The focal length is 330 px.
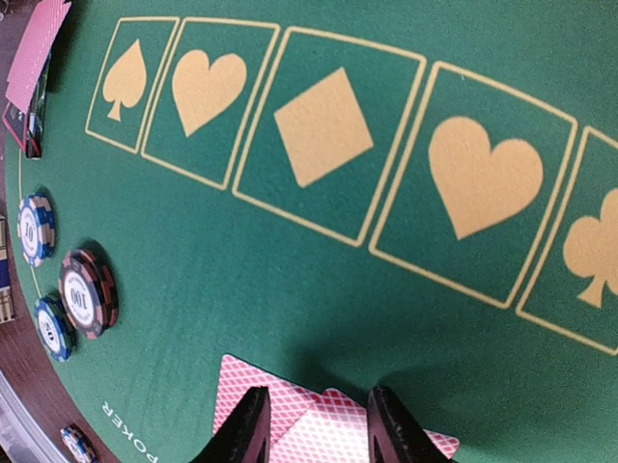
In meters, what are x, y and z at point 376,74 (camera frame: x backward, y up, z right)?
(-0.081, 0.042, 0.017)

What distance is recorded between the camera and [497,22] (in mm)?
68

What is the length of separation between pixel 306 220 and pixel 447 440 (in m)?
0.09

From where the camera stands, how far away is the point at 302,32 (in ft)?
0.28

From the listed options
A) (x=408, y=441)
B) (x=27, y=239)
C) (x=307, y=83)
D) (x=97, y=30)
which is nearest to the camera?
(x=408, y=441)

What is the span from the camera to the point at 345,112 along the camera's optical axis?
0.279 feet

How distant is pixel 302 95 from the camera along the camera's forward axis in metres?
0.09

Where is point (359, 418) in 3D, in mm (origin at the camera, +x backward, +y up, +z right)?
(-94, -62, 15)

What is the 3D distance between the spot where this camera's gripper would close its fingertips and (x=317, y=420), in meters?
0.01

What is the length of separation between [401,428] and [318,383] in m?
0.04

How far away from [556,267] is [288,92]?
0.09 m

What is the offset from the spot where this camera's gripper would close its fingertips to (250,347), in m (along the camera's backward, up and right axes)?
(-0.012, 0.014, -0.023)

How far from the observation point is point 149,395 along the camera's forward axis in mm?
129

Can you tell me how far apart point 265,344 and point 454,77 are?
9.8 cm

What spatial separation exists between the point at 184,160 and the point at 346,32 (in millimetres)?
66

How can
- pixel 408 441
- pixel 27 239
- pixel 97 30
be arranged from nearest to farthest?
pixel 408 441, pixel 97 30, pixel 27 239

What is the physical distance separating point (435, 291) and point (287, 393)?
0.197 ft

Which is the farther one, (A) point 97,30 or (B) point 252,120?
(A) point 97,30

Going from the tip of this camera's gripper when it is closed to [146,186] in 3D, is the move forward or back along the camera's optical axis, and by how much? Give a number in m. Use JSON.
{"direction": "forward", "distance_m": 0.019}

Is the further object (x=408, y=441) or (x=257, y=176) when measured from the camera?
(x=257, y=176)

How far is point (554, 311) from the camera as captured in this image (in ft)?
0.24

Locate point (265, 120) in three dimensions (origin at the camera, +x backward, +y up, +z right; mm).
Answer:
(-93, 32, -14)

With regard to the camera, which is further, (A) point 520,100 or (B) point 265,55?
(B) point 265,55

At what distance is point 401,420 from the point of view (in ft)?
0.23

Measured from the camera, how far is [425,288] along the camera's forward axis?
84 mm

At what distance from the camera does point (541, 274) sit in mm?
73

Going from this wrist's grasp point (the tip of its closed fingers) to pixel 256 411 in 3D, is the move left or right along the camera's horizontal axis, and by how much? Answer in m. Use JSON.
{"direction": "left", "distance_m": 0.017}
